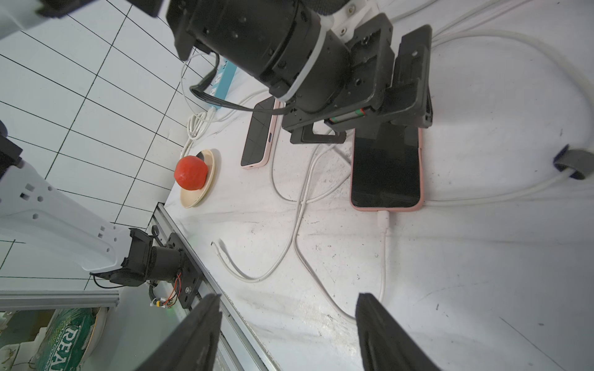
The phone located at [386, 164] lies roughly 19.2 cm from the fingertips.
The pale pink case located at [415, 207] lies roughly 16.7 cm from the fingertips.
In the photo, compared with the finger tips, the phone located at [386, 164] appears higher.
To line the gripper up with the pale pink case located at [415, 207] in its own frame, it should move 12.0 cm to the right and 2.2 cm down.
